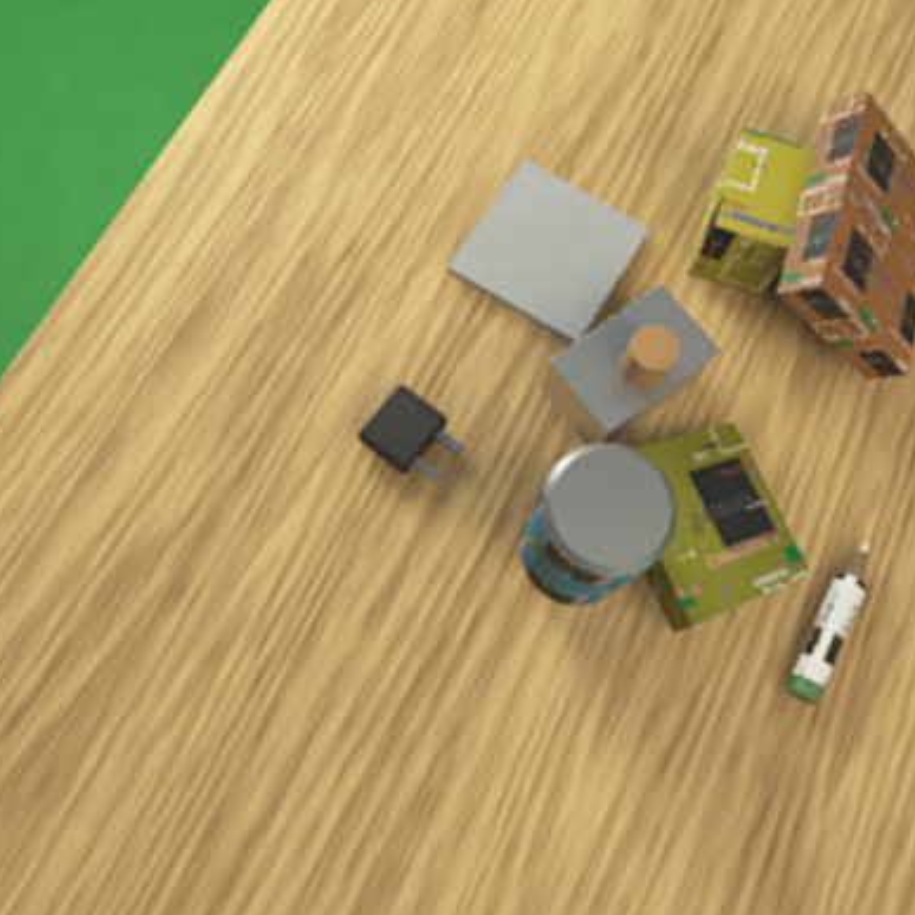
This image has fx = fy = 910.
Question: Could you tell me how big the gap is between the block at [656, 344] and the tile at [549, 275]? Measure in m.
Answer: 0.009 metres

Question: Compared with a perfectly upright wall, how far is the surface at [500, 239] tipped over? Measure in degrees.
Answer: 90 degrees

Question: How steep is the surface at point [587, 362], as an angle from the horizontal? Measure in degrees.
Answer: 0 degrees

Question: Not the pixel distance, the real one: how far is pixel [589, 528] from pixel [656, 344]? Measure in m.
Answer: 0.133 metres

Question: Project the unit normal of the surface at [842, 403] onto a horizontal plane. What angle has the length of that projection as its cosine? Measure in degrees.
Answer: 90 degrees

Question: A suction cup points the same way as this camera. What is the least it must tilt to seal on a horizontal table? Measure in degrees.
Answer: 16 degrees

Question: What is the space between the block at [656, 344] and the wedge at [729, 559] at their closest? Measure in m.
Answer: 0.012 metres

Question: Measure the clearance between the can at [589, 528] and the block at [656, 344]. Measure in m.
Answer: 0.030 metres

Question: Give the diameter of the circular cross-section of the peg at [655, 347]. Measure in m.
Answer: 0.028 metres

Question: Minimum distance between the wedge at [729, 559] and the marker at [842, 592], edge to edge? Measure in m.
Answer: 0.013 metres

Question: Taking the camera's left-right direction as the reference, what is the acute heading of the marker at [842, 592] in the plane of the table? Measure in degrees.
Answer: 60 degrees

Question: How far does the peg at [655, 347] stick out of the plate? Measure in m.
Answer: 0.031 metres

